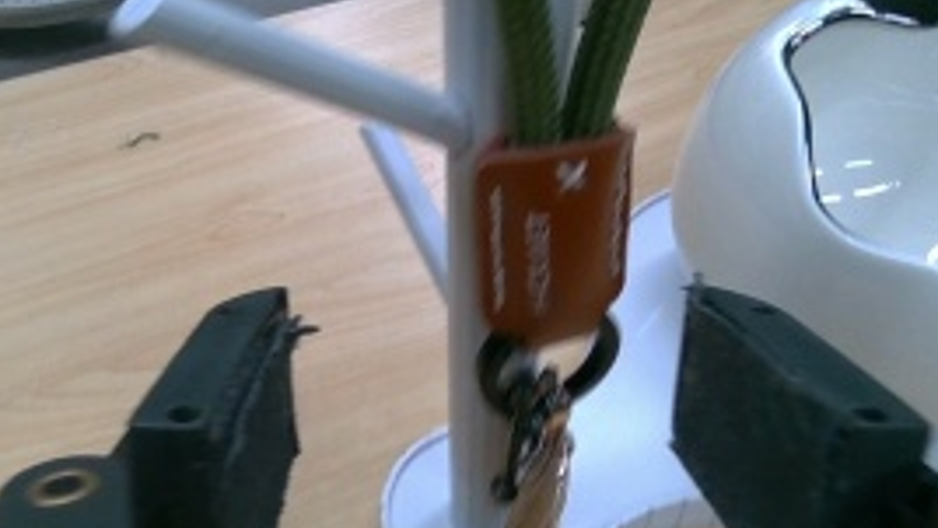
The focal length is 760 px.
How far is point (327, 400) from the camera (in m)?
0.247
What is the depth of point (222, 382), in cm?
7.8
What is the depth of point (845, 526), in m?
0.073
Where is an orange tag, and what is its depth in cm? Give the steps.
Position in the image: (551, 187)
Edges: (477, 244), (623, 235)
Size in the image = sqrt((623 - 477)^2 + (244 - 235)^2) = 146 px
Real size ≈ 2.3 cm
Distance = focal length * real size / size in the image = 760 * 2.3 / 146 = 12.0 cm
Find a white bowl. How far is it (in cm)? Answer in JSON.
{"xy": [915, 173], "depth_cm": 24.9}
